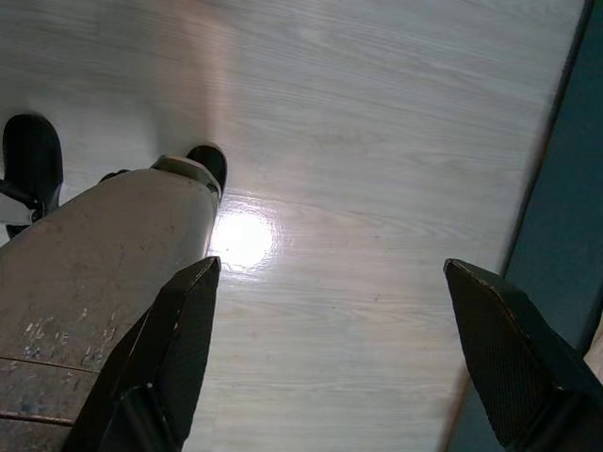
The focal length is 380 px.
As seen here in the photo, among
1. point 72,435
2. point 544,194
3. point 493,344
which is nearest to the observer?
point 72,435

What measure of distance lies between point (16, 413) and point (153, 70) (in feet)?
1.653

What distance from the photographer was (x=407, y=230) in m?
0.641

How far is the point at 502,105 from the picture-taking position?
613 mm

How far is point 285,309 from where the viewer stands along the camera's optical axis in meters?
0.646

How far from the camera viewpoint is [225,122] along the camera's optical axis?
54.1 centimetres

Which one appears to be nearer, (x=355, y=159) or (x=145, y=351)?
(x=145, y=351)

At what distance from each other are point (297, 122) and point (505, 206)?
1.315 ft

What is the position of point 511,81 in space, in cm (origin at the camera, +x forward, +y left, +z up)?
(60.5, -34.1, 22.3)

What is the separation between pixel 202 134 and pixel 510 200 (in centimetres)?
53.1

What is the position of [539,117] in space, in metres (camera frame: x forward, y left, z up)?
(0.637, -0.406, 0.174)

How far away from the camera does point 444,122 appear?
23.63 inches

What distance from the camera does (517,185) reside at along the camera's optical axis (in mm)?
662

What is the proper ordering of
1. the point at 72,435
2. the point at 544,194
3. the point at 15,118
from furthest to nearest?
the point at 544,194, the point at 15,118, the point at 72,435

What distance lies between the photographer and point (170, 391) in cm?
7.3

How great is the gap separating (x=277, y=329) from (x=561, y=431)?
1.998ft

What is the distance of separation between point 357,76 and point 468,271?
0.512 meters

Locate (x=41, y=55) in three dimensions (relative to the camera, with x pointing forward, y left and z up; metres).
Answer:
(0.479, 0.321, 0.208)

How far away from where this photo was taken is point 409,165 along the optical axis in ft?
1.997

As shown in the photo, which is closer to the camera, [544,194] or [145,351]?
[145,351]

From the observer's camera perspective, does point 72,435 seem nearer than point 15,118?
Yes

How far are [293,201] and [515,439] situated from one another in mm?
525

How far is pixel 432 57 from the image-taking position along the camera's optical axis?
567mm
